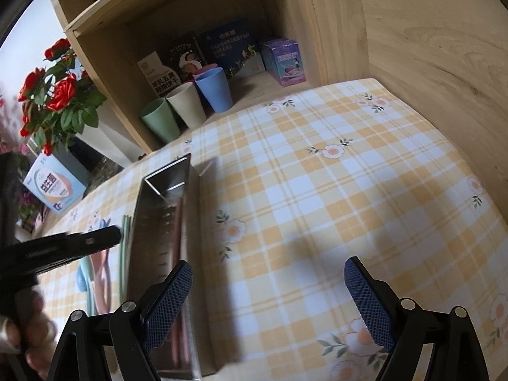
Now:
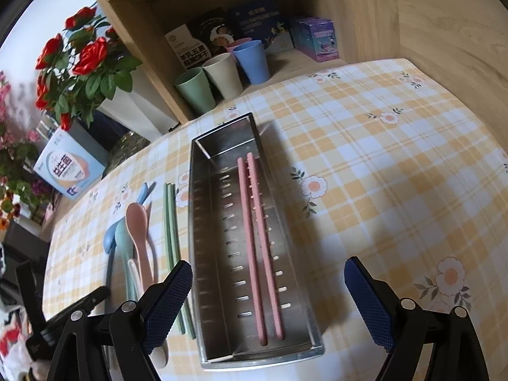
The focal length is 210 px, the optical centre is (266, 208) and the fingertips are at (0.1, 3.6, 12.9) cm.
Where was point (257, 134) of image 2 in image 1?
[189, 176]
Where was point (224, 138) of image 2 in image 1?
[172, 175]
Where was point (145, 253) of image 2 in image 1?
[101, 278]
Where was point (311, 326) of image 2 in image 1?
[196, 361]
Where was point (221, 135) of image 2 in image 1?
[170, 172]
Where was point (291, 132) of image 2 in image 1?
[229, 170]
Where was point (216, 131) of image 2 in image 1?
[161, 170]
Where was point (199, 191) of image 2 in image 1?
[144, 226]
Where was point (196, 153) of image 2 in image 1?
[144, 191]
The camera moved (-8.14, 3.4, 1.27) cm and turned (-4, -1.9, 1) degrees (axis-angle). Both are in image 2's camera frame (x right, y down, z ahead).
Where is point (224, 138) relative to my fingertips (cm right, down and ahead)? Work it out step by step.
In image 1: (172, 175)
Lens distortion: too large to triangulate
Estimated depth: about 28.6 cm
Right of the camera: about -6.1 cm
Down from the camera: about -10.1 cm
From the fingertips = (right, down, depth) - fingertips = (-6.1, -10.1, 28.6) - (0.1, 3.6, 12.9) = (-6.2, -13.7, 15.7) cm
Between the fingers? no
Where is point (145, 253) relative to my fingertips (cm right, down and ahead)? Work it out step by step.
In image 1: (101, 278)
Lens distortion: too large to triangulate
Estimated depth: about 25.2 cm
Right of the camera: about -16.8 cm
Down from the camera: about 6.3 cm
From the fingertips = (right, down, depth) - fingertips = (-16.8, 6.3, 25.2) - (0.1, 3.6, 12.9) = (-16.9, 2.7, 12.3) cm
Between the fingers? no
